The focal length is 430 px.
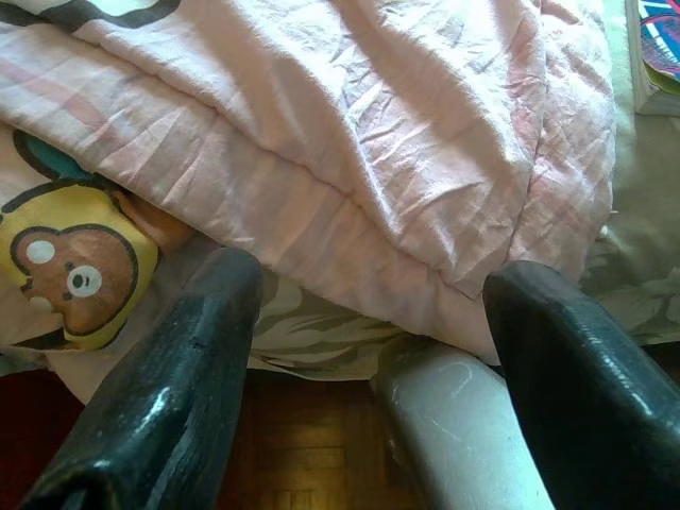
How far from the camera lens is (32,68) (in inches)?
7.10

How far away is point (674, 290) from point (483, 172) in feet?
0.60

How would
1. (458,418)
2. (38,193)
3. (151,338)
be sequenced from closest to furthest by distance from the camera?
1. (151,338)
2. (38,193)
3. (458,418)

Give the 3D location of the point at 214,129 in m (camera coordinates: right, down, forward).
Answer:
(-0.060, -0.060, 0.204)

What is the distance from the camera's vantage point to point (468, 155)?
233 millimetres

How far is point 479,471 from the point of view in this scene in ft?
0.62

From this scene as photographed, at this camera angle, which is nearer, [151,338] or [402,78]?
[151,338]

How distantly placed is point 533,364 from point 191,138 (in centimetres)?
17.7

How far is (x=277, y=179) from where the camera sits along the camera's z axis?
0.725ft

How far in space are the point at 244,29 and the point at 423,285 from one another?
0.539ft

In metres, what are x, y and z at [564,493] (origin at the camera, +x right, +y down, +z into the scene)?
(0.037, 0.039, 0.069)

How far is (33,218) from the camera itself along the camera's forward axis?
0.18 m

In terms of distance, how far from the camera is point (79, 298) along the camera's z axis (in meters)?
0.18

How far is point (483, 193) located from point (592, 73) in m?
0.10

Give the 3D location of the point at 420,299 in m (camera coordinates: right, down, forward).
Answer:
(0.048, 0.026, 0.252)

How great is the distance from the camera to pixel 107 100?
0.19 m

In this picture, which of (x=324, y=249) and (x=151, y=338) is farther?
(x=324, y=249)

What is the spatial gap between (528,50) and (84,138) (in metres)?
0.24

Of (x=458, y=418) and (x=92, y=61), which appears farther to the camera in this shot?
(x=458, y=418)

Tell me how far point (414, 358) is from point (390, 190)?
0.11 metres

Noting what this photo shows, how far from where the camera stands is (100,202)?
0.617 ft

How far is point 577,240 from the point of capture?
23.7cm

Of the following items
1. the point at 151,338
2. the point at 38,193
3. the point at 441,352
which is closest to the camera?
the point at 151,338
